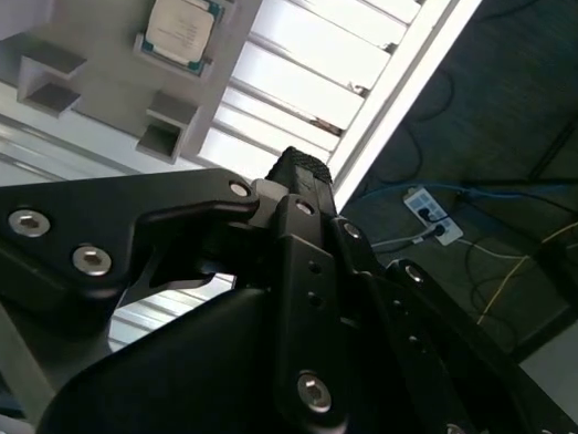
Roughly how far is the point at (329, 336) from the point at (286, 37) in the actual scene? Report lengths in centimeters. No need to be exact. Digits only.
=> 30
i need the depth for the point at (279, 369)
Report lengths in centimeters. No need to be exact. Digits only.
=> 7
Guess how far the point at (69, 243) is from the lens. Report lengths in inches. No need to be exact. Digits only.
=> 3
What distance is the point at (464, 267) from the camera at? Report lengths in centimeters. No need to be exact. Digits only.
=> 152
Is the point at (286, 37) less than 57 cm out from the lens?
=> Yes.
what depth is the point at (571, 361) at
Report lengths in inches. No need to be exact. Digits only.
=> 62
